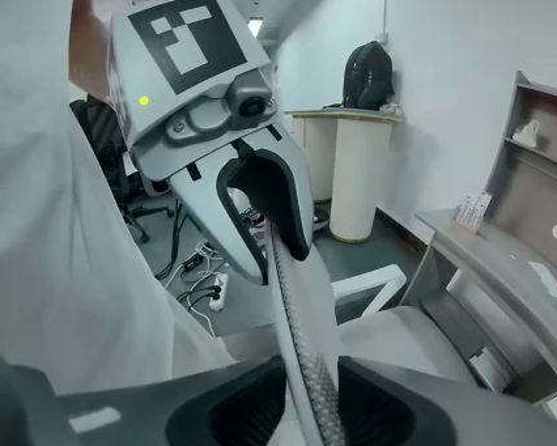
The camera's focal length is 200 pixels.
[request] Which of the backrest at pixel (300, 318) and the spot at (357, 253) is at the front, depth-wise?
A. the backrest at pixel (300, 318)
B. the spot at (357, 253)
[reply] A.
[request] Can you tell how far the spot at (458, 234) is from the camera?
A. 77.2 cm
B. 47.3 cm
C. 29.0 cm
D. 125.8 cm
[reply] B.
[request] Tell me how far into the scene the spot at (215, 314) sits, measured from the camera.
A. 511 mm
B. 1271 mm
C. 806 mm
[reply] C.
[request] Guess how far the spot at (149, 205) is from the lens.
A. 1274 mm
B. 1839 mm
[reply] B.
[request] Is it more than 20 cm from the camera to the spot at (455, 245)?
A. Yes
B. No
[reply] A.
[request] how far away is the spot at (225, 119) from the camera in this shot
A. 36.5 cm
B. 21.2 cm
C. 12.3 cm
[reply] C.
